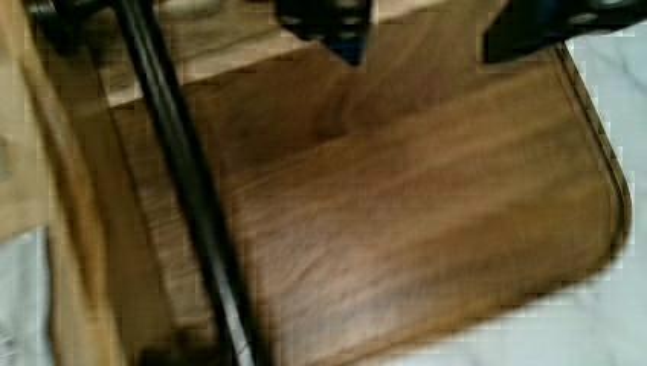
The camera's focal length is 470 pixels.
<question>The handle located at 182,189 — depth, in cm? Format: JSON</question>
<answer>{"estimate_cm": 25.9}</answer>
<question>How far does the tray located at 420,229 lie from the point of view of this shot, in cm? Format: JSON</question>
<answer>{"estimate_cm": 33.1}</answer>
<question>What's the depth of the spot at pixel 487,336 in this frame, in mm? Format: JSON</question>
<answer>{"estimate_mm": 324}</answer>
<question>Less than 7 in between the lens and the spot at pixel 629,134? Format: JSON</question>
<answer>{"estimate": false}</answer>
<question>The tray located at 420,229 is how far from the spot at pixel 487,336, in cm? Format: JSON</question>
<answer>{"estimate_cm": 8.5}</answer>
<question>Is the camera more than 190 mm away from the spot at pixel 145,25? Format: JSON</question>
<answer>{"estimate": true}</answer>
